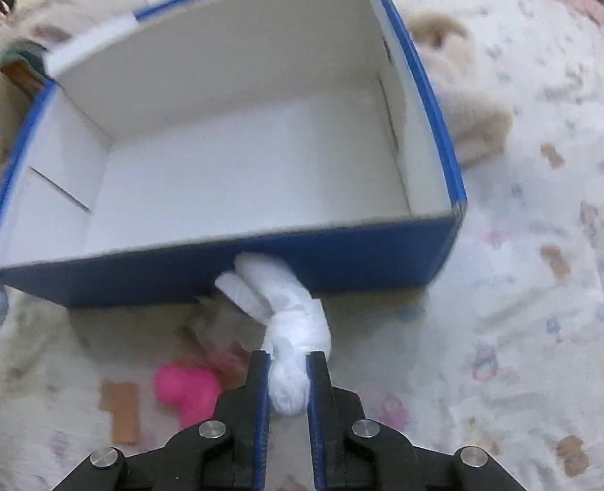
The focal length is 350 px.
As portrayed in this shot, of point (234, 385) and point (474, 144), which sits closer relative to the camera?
point (234, 385)

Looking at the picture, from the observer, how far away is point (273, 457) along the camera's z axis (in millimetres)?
191

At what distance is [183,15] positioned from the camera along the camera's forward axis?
0.245 meters

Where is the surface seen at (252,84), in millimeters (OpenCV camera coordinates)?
(-49, -165, 328)

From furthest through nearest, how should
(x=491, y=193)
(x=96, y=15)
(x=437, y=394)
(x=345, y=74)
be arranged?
(x=96, y=15) > (x=345, y=74) > (x=491, y=193) > (x=437, y=394)

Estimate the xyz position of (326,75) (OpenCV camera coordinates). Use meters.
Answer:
(0.025, -0.170, 0.320)

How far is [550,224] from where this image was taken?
231mm

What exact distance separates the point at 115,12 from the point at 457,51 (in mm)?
698

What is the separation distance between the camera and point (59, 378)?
0.827 ft

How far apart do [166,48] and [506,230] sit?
33.5 cm

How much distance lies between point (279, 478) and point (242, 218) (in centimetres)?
19.9

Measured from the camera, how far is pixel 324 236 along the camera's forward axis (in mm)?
138

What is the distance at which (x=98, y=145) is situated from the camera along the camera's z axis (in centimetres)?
35.5

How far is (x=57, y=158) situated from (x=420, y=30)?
1.442 ft

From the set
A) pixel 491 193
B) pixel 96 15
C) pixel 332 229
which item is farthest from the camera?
pixel 96 15

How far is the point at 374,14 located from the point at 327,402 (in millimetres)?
297

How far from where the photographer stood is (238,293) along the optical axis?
0.161 meters

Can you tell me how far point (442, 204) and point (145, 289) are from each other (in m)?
0.189

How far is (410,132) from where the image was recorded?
0.214 m

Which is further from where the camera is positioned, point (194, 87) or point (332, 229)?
point (194, 87)

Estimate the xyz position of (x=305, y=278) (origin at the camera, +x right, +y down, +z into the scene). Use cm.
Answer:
(0.2, 1.9, 19.8)

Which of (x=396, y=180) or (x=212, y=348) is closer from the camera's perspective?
(x=212, y=348)

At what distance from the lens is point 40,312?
29.9cm
